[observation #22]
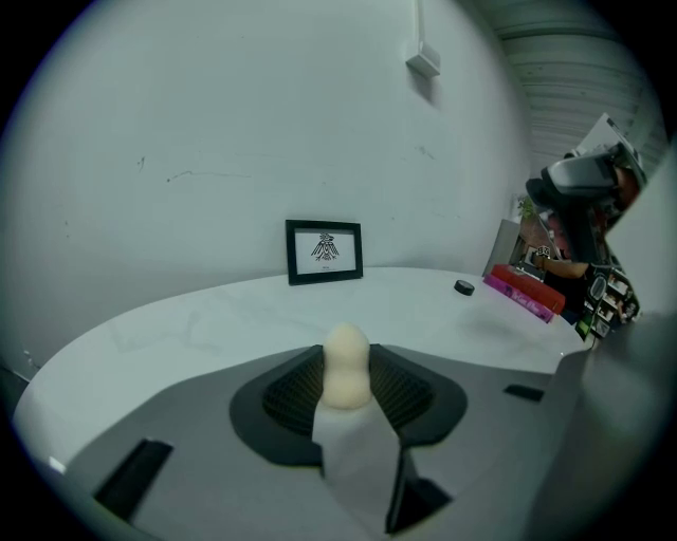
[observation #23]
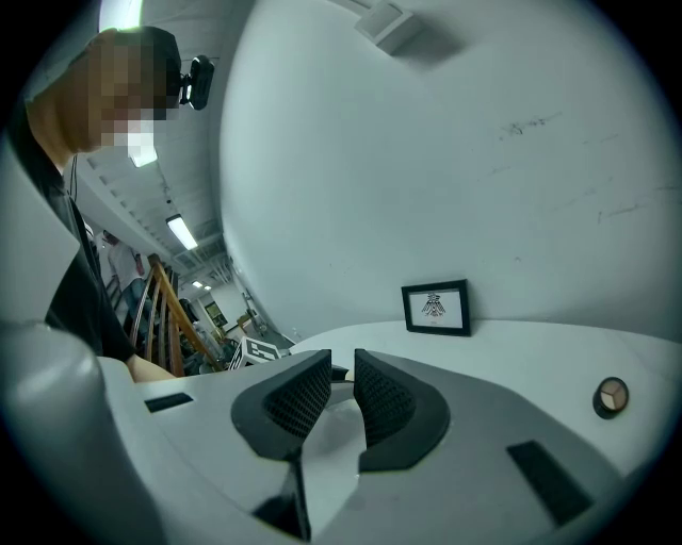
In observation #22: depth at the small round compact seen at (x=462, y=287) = 32.7 centimeters
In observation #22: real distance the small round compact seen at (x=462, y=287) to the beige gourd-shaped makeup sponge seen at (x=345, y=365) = 36.9 centimeters
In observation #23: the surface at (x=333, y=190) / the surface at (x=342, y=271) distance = 26.2 centimeters
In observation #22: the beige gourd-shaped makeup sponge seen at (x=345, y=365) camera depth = 9.7 centimeters
